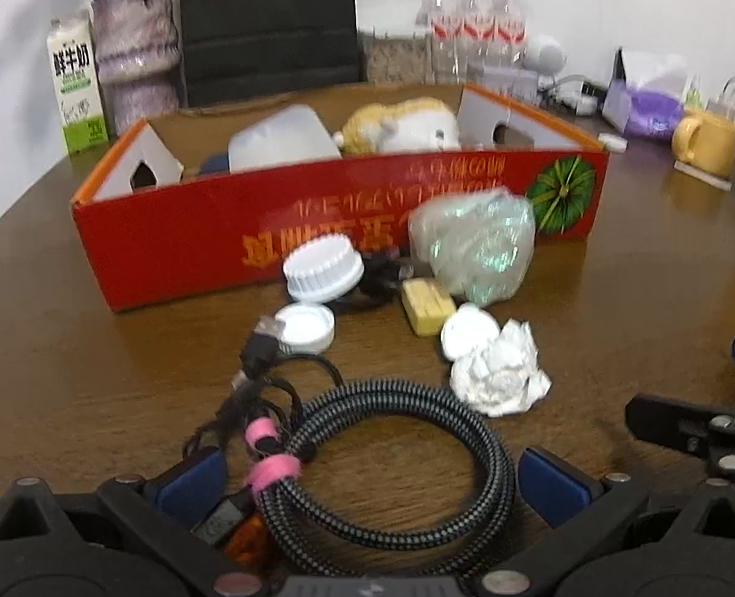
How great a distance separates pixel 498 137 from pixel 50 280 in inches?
15.93

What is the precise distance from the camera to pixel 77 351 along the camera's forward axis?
0.225 m

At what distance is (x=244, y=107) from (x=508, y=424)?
37.7 cm

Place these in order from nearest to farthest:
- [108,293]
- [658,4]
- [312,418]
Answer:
[312,418]
[108,293]
[658,4]

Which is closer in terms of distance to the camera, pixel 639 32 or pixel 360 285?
pixel 360 285

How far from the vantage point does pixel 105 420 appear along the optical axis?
18.5cm

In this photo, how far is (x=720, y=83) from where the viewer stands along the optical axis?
2.681 feet

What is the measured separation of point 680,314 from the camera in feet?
0.792

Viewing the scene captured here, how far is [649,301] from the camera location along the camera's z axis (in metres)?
0.253

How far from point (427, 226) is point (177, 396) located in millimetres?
148

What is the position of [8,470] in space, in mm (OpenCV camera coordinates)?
(-172, 77, 157)

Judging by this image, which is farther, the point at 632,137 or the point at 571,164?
the point at 632,137

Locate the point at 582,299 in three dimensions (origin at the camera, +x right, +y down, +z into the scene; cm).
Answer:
(12.9, -0.1, 25.5)

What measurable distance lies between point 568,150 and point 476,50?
543 mm

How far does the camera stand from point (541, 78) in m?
0.739

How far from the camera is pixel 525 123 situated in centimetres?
36.1

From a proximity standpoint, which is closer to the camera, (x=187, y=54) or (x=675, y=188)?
(x=675, y=188)

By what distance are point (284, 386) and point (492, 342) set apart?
0.091 m

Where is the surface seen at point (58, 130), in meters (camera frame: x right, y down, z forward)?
(-0.576, -0.328, 0.676)

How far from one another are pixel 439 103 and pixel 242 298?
0.849 feet

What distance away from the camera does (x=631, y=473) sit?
6.16 inches

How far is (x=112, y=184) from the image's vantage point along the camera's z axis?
0.257 m

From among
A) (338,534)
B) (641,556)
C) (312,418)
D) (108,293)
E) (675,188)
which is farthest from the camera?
(675,188)
